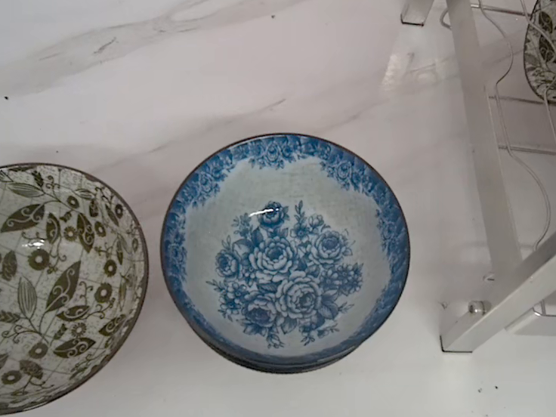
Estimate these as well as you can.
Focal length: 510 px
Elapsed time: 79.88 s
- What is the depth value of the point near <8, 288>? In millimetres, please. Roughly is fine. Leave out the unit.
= 283
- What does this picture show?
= It shows patterned bowls on a white marbled surface, with part of a pale metal frame on the right.
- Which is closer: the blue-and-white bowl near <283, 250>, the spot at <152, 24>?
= blue-and-white bowl near <283, 250>
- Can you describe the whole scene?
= A bowl with blue flowers sits near the middle of a white surface with grey marble-like veins. To its left is a partly visible bowl with a dark olive leaf pattern. On the right are a pale metal frame, some thin wires and the edge of another patterned item.
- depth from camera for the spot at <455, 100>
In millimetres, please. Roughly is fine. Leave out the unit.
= 396
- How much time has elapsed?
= The elapsed time is 79.88 s.
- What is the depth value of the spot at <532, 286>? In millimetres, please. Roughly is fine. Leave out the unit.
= 220
